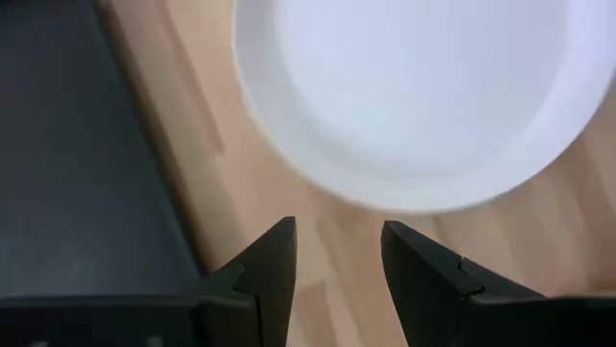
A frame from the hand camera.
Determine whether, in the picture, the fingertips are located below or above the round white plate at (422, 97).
Below.
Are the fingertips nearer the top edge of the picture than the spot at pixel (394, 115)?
No.
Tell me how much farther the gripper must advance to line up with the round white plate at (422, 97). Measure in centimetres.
Roughly 17.8 cm.
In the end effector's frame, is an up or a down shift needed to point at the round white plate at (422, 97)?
Up.
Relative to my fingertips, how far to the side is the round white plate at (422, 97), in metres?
Right 0.085 m.
